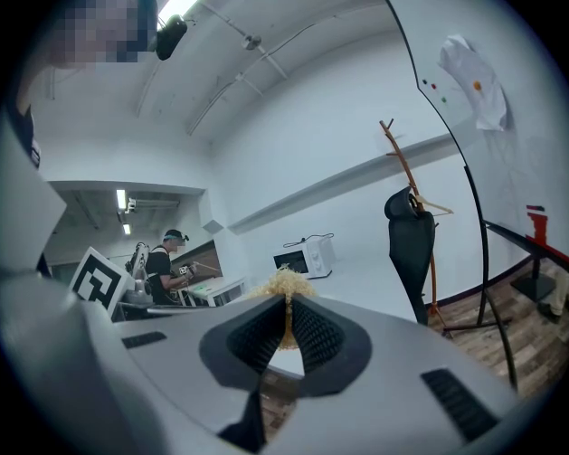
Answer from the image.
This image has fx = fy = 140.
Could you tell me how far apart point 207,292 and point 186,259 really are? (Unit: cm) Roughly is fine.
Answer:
272cm.
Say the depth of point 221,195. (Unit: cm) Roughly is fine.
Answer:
200cm.
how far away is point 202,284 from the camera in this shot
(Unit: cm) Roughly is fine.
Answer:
173cm.
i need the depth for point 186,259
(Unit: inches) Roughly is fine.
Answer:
127in.
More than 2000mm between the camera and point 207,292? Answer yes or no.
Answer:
No.
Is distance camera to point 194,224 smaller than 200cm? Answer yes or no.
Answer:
No.
